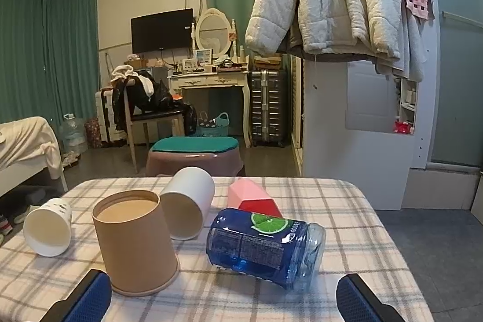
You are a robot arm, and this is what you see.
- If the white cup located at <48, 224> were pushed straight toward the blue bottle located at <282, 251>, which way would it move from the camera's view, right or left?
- right
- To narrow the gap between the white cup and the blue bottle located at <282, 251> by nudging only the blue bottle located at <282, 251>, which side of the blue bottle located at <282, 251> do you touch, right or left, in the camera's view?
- right
